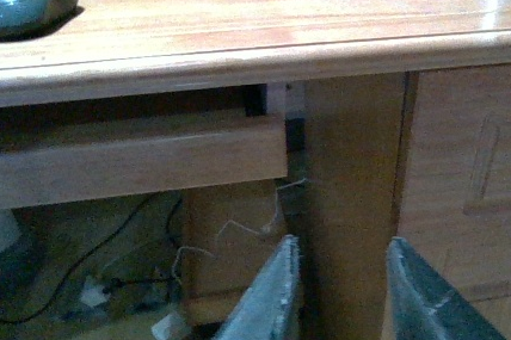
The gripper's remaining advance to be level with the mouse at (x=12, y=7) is 24.4 cm.
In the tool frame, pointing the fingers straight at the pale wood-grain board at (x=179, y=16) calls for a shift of 10.3 cm left and 2.6 cm down.
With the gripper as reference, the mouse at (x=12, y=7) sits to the left.
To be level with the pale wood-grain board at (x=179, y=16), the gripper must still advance 29.4 cm.
